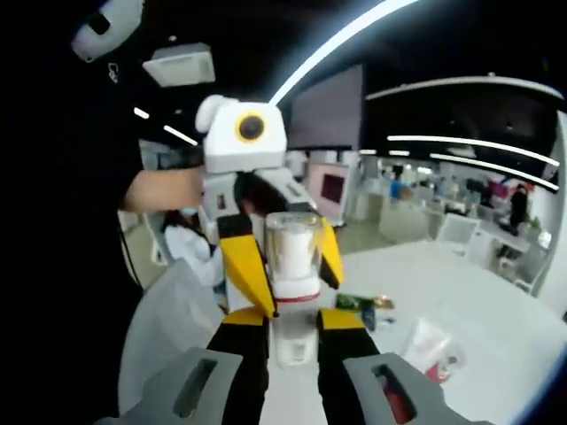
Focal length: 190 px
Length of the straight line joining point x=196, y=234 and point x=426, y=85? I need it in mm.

3443

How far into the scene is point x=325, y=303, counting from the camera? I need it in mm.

487

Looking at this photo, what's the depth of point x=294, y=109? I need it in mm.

986

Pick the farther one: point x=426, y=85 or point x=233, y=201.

point x=426, y=85

